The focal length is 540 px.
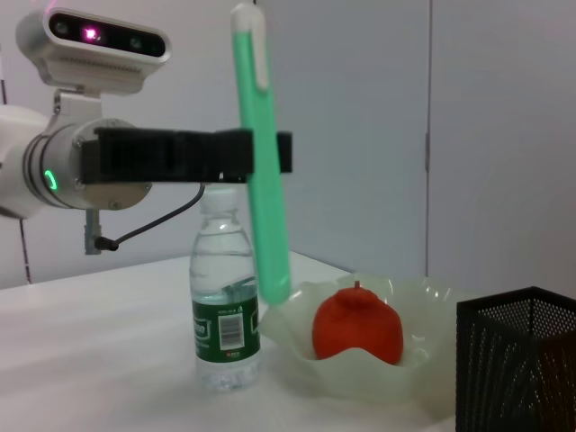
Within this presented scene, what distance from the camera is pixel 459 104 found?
2.021ft

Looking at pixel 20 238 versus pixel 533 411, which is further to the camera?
pixel 20 238

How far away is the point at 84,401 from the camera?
1.569 feet

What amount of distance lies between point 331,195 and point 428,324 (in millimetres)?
323

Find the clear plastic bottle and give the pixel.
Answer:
(226,298)

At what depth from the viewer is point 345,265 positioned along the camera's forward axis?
83.6cm

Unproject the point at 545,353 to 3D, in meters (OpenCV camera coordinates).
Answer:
(0.143, 0.077, 0.313)

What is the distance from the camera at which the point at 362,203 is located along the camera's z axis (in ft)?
2.558

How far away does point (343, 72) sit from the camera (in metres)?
0.773

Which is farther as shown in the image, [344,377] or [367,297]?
[367,297]

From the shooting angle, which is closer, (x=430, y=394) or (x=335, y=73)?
(x=430, y=394)

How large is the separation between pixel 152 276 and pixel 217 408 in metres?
0.409

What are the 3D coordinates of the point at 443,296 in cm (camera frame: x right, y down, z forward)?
(15.5, 8.3, 56.8)

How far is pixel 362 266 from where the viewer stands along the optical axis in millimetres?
801

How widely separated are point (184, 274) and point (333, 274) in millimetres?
231

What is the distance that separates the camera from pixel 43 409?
0.467 meters

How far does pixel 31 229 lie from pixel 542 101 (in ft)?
2.337

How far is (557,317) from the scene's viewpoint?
378mm
